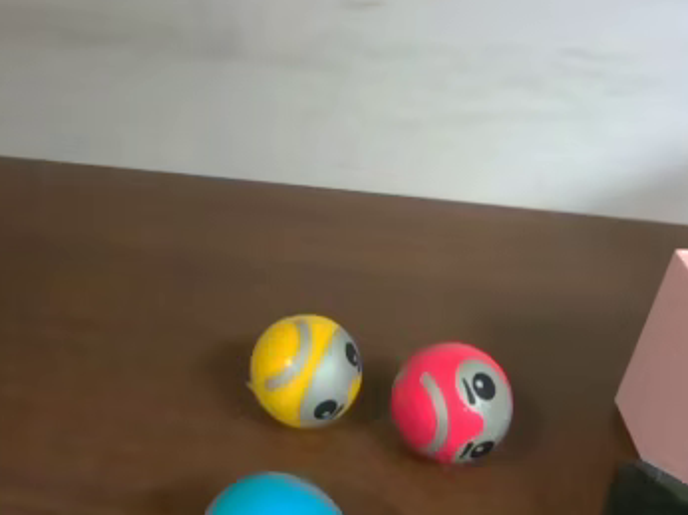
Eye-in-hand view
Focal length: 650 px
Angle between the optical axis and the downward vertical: 62°
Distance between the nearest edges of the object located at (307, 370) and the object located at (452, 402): 17 millimeters
